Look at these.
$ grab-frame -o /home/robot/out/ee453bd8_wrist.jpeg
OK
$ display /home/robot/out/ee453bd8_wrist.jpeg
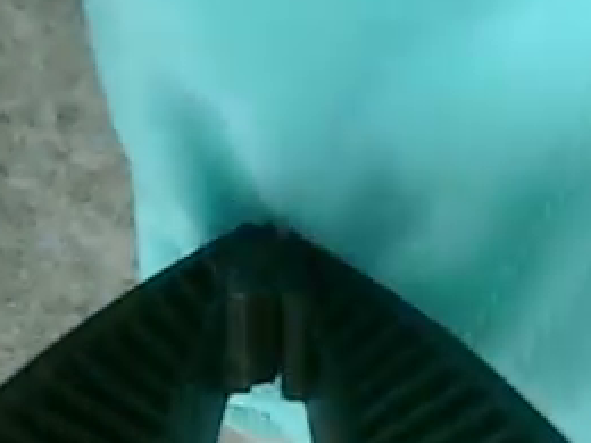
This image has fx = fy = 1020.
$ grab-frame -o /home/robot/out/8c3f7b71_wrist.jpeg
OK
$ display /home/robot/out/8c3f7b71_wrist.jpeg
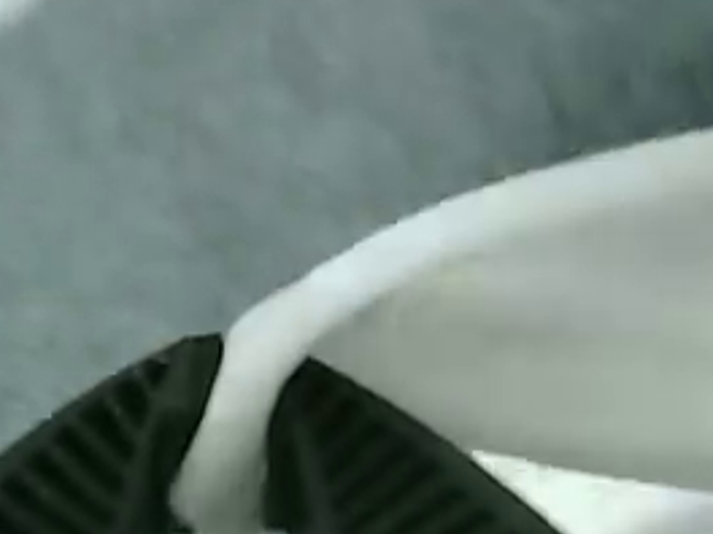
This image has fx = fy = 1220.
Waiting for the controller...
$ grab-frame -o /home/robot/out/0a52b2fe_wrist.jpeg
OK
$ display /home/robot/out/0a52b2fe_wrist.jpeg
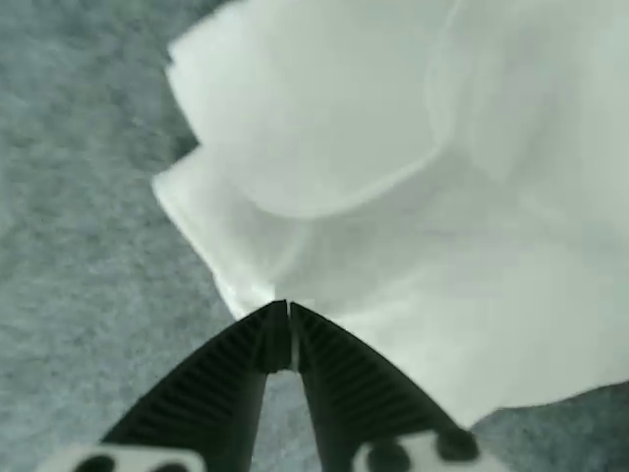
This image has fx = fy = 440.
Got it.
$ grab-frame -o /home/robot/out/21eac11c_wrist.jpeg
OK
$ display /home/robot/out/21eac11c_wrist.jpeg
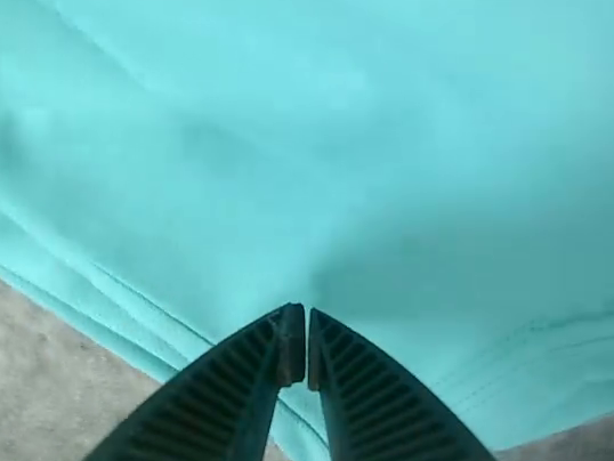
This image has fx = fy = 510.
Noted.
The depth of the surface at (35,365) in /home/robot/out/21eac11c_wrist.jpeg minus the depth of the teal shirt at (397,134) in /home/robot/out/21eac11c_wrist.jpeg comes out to 49 millimeters.
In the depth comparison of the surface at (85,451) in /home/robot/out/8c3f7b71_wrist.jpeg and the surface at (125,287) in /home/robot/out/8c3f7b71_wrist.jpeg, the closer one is the surface at (85,451) in /home/robot/out/8c3f7b71_wrist.jpeg.
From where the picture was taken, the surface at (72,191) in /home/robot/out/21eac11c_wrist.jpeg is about 132 millimeters away.
